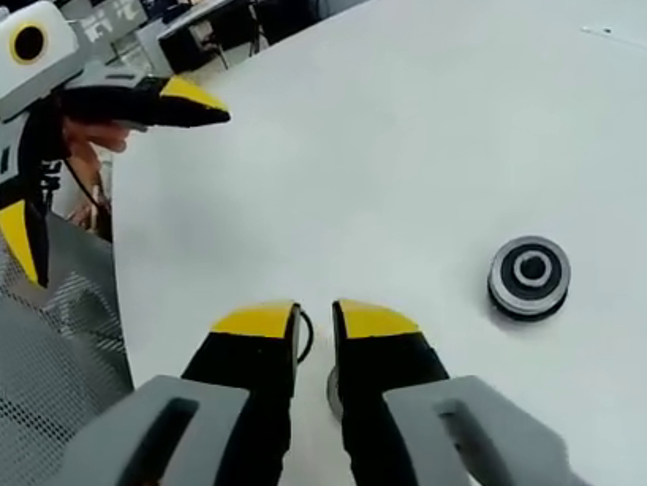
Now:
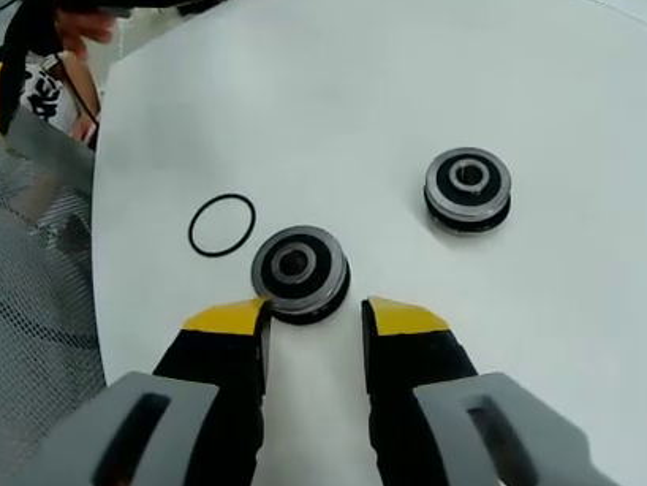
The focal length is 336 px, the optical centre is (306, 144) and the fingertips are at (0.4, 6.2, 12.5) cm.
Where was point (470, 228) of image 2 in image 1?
[533, 318]
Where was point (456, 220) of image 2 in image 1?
[520, 314]
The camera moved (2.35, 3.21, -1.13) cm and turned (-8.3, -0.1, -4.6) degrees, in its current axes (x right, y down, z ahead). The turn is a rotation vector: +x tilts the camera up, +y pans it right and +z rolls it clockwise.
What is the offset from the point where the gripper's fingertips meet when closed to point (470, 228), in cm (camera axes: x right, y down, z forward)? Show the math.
Match in image 1: (533, 318)
Lens distortion: too large to triangulate
Depth ≈ 13.2 cm
Right of the camera ≈ 7.2 cm
Down from the camera ≈ 3.7 cm
Offset = (right, down, depth) - fingertips = (7.2, 3.7, 13.2) - (0.4, 6.2, 12.5) = (6.8, -2.5, 0.7) cm
Between the fingers? no
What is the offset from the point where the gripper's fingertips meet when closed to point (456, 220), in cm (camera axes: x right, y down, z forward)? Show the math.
Match in image 1: (520, 314)
Lens distortion: too large to triangulate
Depth ≈ 13.3 cm
Right of the camera ≈ 6.5 cm
Down from the camera ≈ 3.3 cm
Offset = (right, down, depth) - fingertips = (6.5, 3.3, 13.3) - (0.4, 6.2, 12.5) = (6.1, -2.9, 0.8) cm
Between the fingers? no
